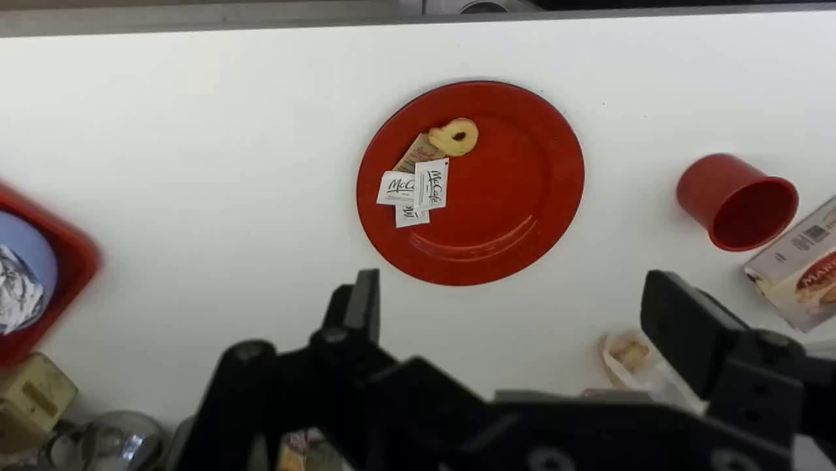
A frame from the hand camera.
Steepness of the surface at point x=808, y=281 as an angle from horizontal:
12°
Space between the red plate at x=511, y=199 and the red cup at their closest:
12.5 cm
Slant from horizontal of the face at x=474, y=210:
0°
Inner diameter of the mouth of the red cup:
9.0 cm
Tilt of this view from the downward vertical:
32°
